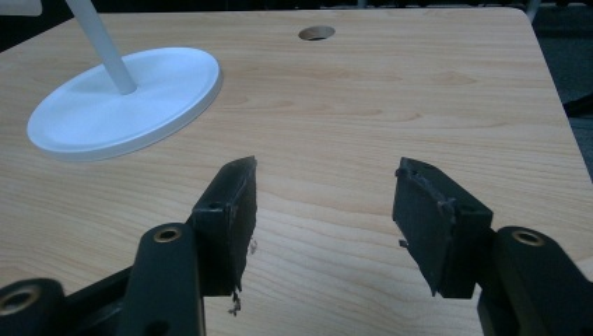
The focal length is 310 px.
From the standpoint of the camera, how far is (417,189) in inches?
3.40

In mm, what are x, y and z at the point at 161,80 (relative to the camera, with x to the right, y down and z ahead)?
(-156, -101, 351)

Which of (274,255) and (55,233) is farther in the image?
(55,233)

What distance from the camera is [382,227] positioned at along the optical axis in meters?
0.191

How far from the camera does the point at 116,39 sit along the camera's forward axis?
500 millimetres

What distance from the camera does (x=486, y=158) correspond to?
8.66 inches

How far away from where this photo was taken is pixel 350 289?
0.550ft

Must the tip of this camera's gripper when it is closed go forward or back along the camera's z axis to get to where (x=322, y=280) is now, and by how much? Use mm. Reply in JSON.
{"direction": "forward", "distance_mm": 61}

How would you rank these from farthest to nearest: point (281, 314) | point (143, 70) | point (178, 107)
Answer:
point (143, 70) > point (178, 107) > point (281, 314)

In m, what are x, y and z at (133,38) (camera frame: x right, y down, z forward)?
(-0.267, -0.212, 0.496)

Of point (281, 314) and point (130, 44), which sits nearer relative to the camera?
point (281, 314)

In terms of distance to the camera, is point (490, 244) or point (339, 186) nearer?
point (490, 244)

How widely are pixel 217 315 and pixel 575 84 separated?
5.371ft

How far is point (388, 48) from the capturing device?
355 mm

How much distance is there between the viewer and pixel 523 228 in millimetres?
68

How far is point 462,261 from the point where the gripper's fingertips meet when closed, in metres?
0.053

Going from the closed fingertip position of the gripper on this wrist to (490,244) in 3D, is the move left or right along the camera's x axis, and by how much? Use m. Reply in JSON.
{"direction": "right", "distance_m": 0.037}

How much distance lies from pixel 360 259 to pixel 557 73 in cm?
162.2

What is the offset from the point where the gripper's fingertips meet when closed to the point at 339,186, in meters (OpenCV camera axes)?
(0.022, 0.007, 0.106)

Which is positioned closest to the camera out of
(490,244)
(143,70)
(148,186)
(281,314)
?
(490,244)

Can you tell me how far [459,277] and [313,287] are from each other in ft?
0.357

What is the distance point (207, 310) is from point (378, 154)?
15.9 centimetres

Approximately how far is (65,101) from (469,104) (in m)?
0.424

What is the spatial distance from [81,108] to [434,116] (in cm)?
36.1

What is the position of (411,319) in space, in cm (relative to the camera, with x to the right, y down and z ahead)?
(5.9, 7.7, 15.3)

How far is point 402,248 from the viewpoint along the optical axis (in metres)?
0.180

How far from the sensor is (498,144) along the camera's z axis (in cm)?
22.8
